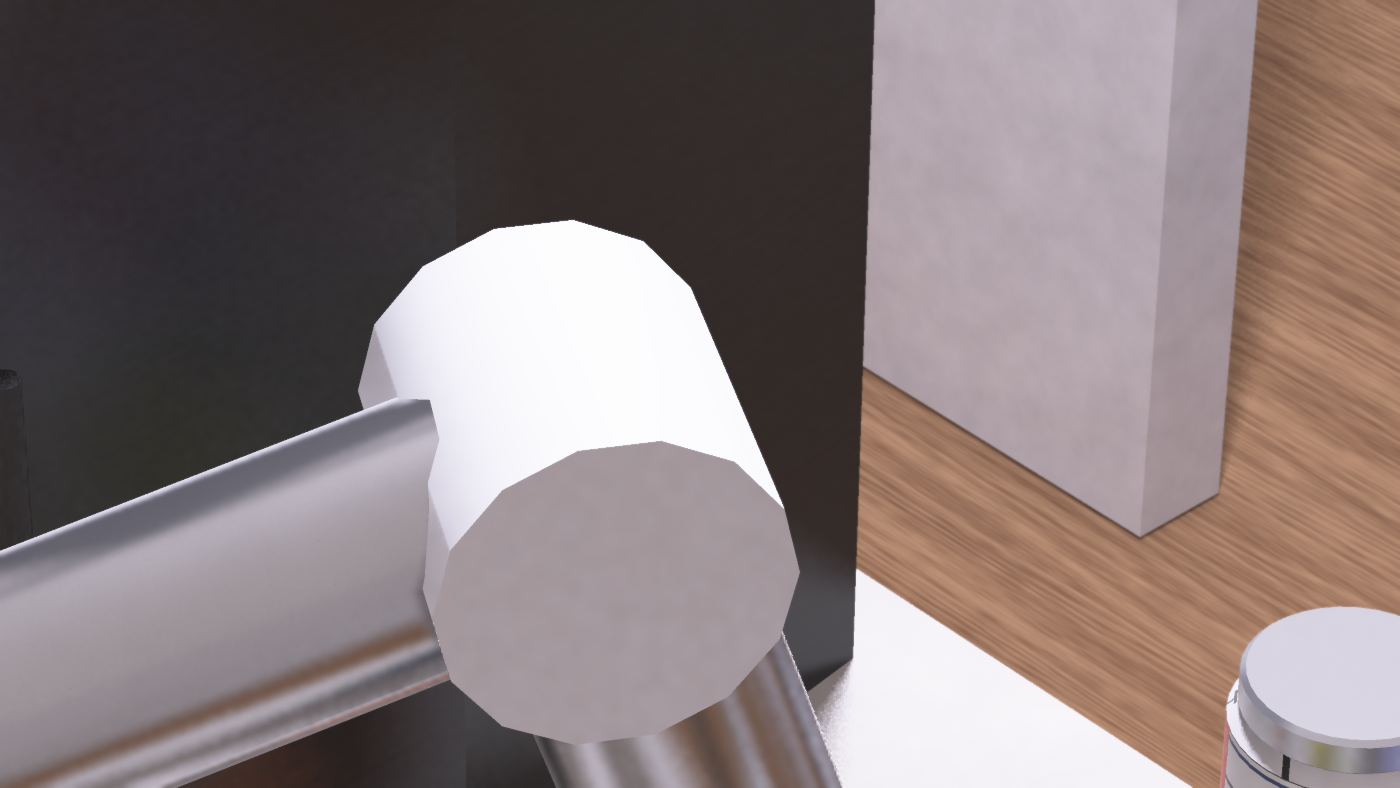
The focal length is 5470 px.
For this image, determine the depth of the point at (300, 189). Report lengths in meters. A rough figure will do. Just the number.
1.7
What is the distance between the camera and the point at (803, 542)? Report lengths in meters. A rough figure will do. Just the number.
2.1
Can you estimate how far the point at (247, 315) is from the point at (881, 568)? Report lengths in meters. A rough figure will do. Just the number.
2.0
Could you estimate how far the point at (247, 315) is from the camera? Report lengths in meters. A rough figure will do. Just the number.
1.8
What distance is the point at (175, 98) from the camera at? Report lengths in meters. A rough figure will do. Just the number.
1.7
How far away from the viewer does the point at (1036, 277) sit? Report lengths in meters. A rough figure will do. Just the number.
3.8
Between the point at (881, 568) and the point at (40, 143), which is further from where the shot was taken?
point at (881, 568)
